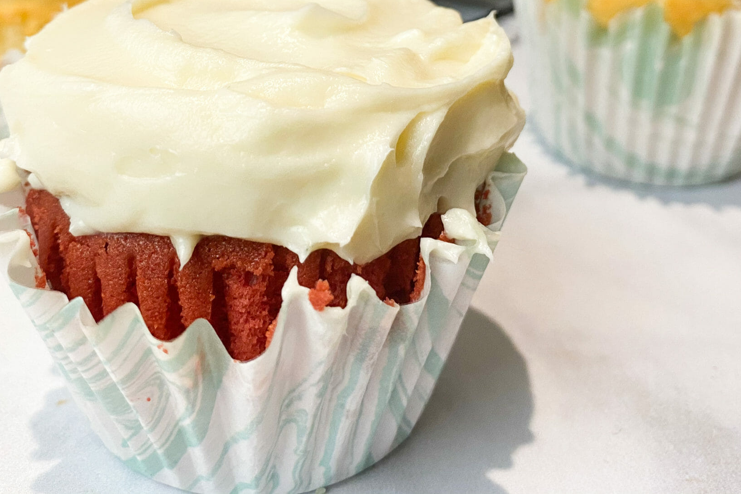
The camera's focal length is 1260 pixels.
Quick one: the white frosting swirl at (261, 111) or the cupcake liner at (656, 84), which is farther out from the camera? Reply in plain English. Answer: Of the pair the cupcake liner at (656, 84) and the white frosting swirl at (261, 111), the one farther out is the cupcake liner.
